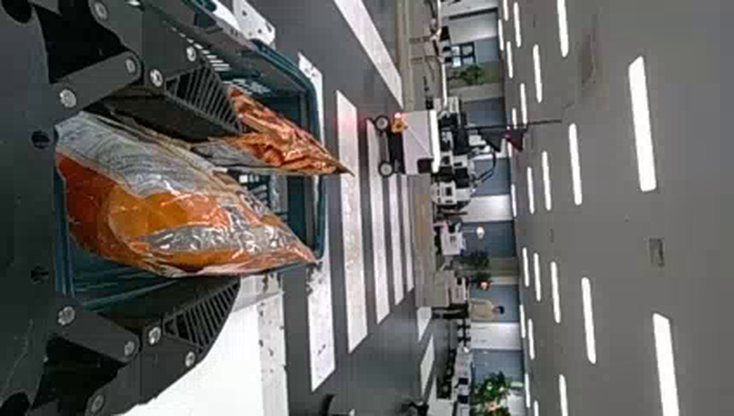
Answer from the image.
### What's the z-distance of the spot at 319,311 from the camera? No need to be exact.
261 centimeters

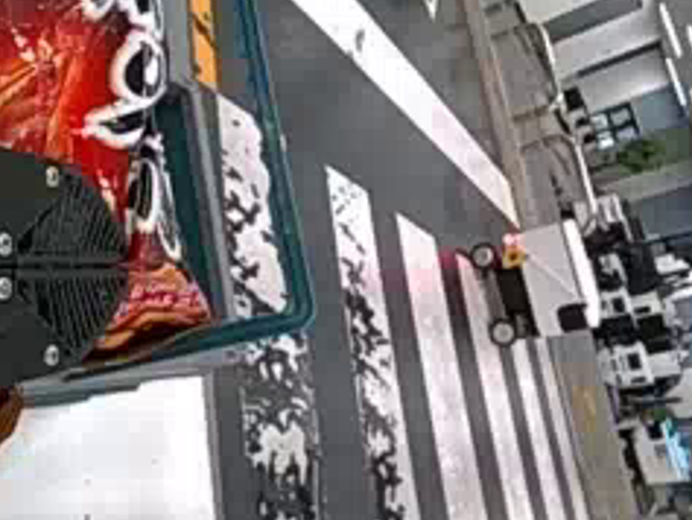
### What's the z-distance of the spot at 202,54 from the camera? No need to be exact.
216 centimeters

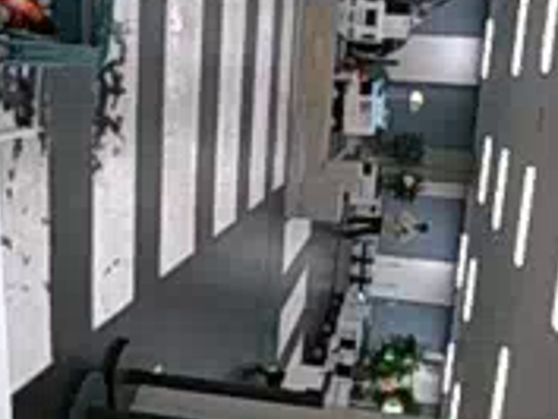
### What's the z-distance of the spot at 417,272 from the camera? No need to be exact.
1503 centimeters

